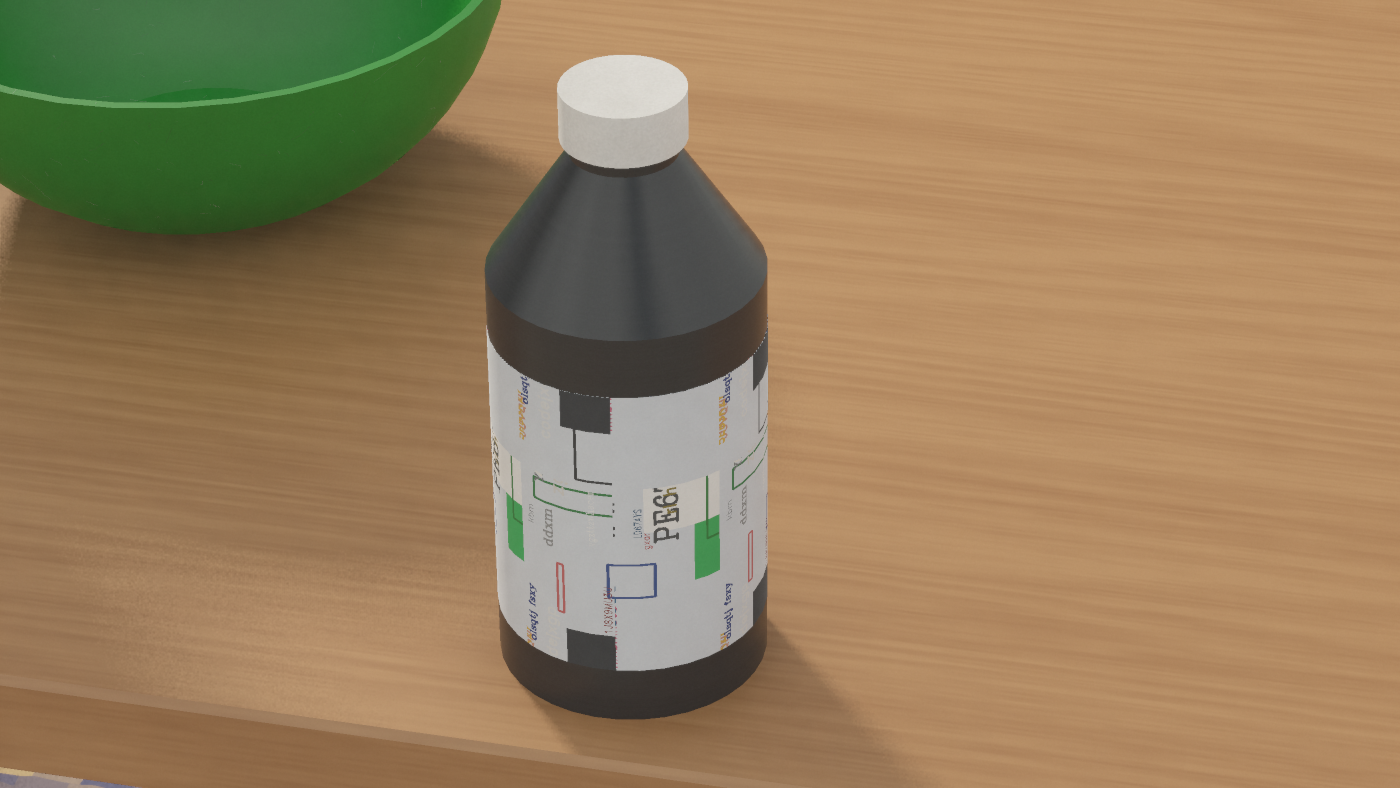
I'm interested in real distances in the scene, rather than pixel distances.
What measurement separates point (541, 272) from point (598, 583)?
81 mm

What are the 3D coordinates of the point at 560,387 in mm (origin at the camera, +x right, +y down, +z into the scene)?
(-32, -2, 949)

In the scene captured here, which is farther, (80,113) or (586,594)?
(80,113)

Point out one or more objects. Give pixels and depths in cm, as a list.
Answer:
- bottle [629, 412]: 94.9 cm

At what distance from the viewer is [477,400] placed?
1.116 metres

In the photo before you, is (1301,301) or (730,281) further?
(1301,301)

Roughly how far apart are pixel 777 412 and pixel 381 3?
22.4 centimetres

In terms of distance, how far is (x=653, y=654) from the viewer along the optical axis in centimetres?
98.8

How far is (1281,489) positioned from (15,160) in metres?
0.359

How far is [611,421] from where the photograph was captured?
0.950 m

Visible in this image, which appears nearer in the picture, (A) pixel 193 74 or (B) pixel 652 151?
(B) pixel 652 151

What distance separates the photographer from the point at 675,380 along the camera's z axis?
37.26 inches

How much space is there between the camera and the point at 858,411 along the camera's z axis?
1110 millimetres

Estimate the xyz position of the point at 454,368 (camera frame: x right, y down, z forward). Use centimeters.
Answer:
(-6.8, -0.7, 113.0)

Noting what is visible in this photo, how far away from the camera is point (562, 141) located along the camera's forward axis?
941mm

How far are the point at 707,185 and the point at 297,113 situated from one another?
0.665 feet

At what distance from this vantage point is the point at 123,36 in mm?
1262

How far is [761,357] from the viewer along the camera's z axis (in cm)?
96.8
